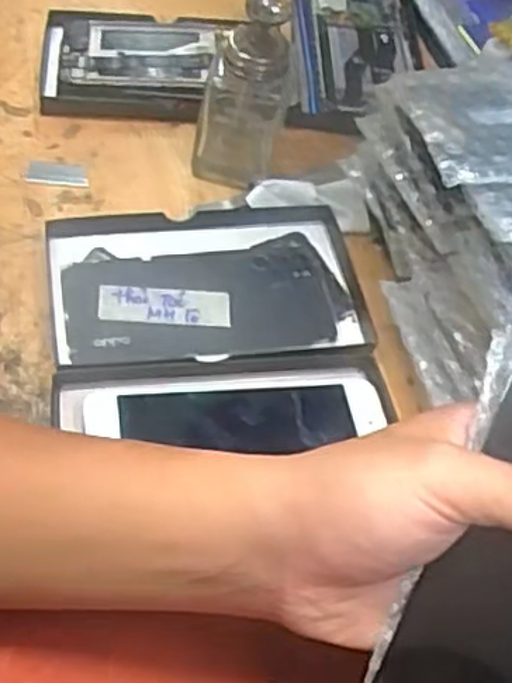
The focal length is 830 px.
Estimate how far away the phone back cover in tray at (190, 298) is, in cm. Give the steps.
Edges: (50, 296), (356, 277)
Real size: about 18.0 cm
Size in the image = sqrt((356 - 50)^2 + (296 - 277)^2) = 307 px
Depth = focal length * real size / size in the image = 830 * 18.0 / 307 = 48.7 cm
